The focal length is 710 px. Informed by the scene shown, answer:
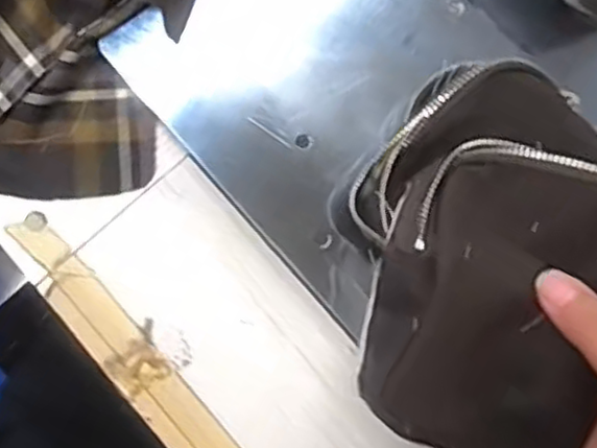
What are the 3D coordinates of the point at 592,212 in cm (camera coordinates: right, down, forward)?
(12.8, -0.7, 34.0)

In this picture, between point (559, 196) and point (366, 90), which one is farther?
point (366, 90)

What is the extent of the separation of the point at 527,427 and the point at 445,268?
8.3cm

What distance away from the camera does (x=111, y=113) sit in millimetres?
400

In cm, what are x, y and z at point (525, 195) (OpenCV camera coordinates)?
(10.2, -1.4, 34.6)

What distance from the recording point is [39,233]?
1.281 ft

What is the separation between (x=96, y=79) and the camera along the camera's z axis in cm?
40.3

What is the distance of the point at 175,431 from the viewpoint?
1.297 ft

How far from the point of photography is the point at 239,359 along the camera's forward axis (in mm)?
405

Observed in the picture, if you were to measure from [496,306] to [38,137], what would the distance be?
257 millimetres

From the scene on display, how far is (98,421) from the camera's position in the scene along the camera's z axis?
633mm

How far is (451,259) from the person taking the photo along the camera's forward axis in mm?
337

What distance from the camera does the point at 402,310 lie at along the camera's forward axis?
13.47 inches

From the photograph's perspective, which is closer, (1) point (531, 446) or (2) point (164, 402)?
(1) point (531, 446)

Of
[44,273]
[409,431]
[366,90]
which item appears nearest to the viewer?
[409,431]

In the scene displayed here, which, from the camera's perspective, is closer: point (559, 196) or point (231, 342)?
point (559, 196)

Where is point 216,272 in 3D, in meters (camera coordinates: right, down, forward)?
(-0.048, 0.027, 0.406)

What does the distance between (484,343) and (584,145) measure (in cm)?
10.0

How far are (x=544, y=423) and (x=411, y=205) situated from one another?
11.4 centimetres

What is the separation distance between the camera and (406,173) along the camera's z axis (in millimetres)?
352

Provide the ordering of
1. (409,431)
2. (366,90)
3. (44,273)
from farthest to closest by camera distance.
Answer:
1. (366,90)
2. (44,273)
3. (409,431)

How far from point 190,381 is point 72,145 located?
14.9 centimetres

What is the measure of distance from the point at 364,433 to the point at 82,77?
25.5cm
